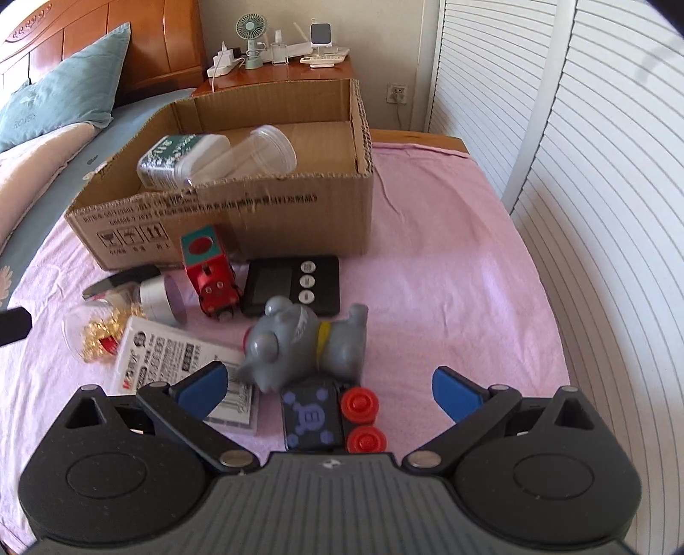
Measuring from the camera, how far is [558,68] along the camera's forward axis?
30.9cm

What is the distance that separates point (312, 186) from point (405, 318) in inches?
4.27

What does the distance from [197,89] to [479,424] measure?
3.433 feet

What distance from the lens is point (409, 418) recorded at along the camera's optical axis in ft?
0.578

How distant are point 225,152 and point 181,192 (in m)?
0.078

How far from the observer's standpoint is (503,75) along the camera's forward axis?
0.527 m

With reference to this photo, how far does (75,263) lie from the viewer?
26.2 centimetres

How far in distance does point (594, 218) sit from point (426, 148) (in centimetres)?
26.2

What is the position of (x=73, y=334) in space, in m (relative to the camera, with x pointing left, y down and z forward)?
(0.217, 0.035, 0.202)

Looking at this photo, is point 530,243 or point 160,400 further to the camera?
point 530,243

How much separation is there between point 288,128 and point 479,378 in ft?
1.191

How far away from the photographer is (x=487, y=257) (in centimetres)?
24.6

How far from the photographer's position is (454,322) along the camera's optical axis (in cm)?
21.3

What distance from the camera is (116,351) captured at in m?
0.184

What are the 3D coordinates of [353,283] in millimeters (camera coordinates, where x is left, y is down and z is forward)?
(-16, -7, 236)

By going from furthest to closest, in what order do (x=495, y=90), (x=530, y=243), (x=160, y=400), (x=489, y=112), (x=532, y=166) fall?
(x=489, y=112) → (x=495, y=90) → (x=530, y=243) → (x=532, y=166) → (x=160, y=400)

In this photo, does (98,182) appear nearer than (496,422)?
No

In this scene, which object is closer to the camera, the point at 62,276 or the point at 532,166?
the point at 62,276

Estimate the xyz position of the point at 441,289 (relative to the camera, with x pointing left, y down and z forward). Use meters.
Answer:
(-0.084, -0.003, 0.231)

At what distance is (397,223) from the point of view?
0.276m

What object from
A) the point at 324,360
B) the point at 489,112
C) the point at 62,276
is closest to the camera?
the point at 324,360

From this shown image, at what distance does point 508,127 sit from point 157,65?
43.57 inches

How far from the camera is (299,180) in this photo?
0.612ft
